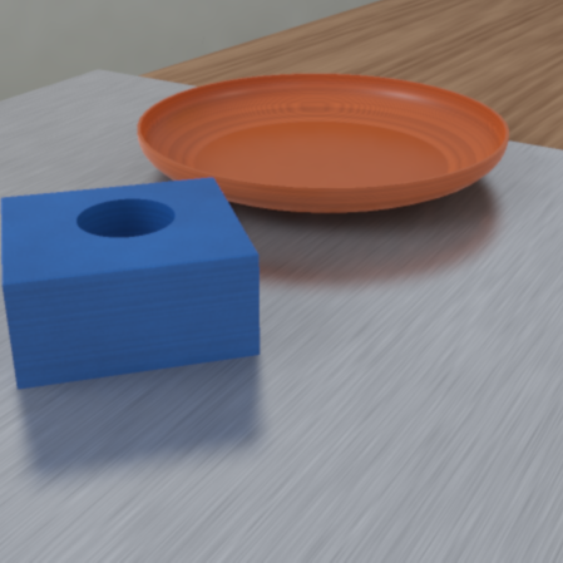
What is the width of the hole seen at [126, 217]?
3 cm.
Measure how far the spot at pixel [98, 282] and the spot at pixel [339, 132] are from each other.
24 cm.
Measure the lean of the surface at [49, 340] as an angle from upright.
0°.
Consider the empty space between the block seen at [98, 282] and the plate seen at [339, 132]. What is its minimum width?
3 cm.
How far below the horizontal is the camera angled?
27°.
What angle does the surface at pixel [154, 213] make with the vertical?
0°.
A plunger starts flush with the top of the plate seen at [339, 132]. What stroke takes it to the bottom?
2 cm.
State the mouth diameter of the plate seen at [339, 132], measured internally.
16 cm.
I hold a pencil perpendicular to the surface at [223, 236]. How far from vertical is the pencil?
0°.
